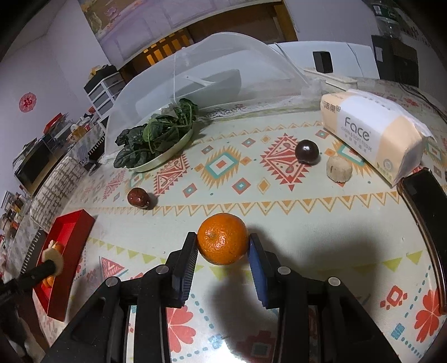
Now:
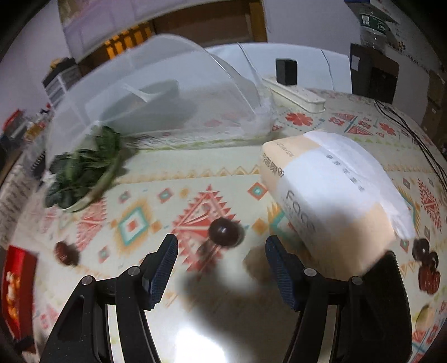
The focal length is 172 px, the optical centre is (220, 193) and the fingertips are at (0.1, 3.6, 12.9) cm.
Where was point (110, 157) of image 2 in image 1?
[189, 123]
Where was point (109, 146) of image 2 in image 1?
[188, 114]
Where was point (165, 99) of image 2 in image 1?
[232, 80]
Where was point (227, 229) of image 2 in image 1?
[310, 147]
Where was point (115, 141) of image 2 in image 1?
[193, 111]
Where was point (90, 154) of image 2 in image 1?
[169, 120]
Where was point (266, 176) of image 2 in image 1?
[328, 118]
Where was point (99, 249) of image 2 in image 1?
[184, 187]
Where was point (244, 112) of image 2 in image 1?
[301, 85]
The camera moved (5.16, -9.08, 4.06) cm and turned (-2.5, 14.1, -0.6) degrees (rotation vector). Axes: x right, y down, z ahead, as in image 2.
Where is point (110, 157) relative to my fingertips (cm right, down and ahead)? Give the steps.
Match in image 1: (189, 123)
Lens distortion: large, but it has little effect on this depth
Without the rotation = (189, 123) rotated by (2.5, -14.1, 0.6) degrees = (142, 107)
Shift in y = 107 - 157 = -50 px
Pixels from centre = 107 - 193 = -86 px
Depth = (focal length × move down - pixels from centre × move ahead) / shift = (172 × (-9.08) - (-86) × 4.06) / (-50) = (-1561.76 - (-349.16)) / (-50) = -1212.6 / (-50) = 24.3 cm
Right of the camera ≈ -18.6 cm
Down from the camera ≈ -6.0 cm
Offset = (right, down, depth) - fingertips = (-18.6, -6.0, 24.3) - (0.1, 3.6, 12.9) = (-18.7, -9.6, 11.4) cm
Would closing now pinch that exact spot? no
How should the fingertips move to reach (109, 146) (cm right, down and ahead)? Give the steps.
Match in image 1: (188, 114)
Lens distortion: large, but it has little effect on this depth
Without the rotation = (188, 114) rotated by (2.5, -14.1, 0.6) degrees = (141, 97)
Shift in y = 97 - 146 = -49 px
Pixels from centre = 97 - 193 = -96 px
Depth = (focal length × move down - pixels from centre × move ahead) / shift = (172 × (-9.08) - (-96) × 4.06) / (-49) = (-1561.76 - (-389.76)) / (-49) = -1172 / (-49) = 23.9 cm
Right of the camera ≈ -18.7 cm
Down from the camera ≈ -7.9 cm
Offset = (right, down, depth) - fingertips = (-18.7, -7.9, 23.9) - (0.1, 3.6, 12.9) = (-18.8, -11.5, 11.0) cm
Would closing now pinch that exact spot? no
